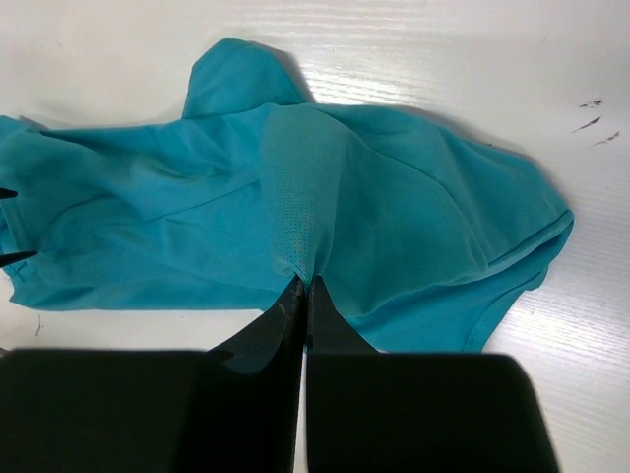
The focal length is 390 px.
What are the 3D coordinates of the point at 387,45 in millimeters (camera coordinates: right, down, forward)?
(42, -123, 252)

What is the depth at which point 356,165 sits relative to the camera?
9.10 inches

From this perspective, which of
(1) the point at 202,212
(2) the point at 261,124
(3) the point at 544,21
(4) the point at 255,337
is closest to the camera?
(4) the point at 255,337

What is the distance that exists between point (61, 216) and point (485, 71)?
0.40m

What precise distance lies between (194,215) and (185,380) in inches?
12.04

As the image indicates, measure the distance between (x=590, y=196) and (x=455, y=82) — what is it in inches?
4.30

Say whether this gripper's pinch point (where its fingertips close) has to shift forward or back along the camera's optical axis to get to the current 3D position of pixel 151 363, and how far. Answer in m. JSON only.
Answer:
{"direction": "back", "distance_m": 0.116}

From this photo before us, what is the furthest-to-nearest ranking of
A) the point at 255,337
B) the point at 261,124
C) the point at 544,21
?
the point at 261,124
the point at 544,21
the point at 255,337

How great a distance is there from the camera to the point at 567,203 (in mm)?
241

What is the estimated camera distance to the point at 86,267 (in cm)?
39.1

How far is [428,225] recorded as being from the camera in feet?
0.77

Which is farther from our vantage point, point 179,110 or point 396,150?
point 179,110

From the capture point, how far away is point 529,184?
234mm

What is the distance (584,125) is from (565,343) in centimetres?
14.7

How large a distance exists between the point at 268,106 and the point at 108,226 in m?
0.20

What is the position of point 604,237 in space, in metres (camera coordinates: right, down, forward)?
(0.176, 0.003, 0.239)

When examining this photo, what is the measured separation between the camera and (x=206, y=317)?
386 mm

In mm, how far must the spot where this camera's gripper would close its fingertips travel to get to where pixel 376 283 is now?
99

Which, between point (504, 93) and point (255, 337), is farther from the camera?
point (504, 93)

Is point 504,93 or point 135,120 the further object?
point 135,120

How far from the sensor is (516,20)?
223mm

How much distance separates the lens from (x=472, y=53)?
236mm

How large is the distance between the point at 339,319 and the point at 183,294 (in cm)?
30.9

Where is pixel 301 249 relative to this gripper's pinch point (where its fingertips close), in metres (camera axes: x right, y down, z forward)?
(-0.003, -0.013, 0.000)

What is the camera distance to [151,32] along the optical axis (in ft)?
1.02

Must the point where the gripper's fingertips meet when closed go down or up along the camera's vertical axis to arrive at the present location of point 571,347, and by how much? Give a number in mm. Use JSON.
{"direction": "down", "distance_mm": 60}

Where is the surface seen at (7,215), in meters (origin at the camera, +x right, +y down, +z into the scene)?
(-0.321, -0.019, 0.387)
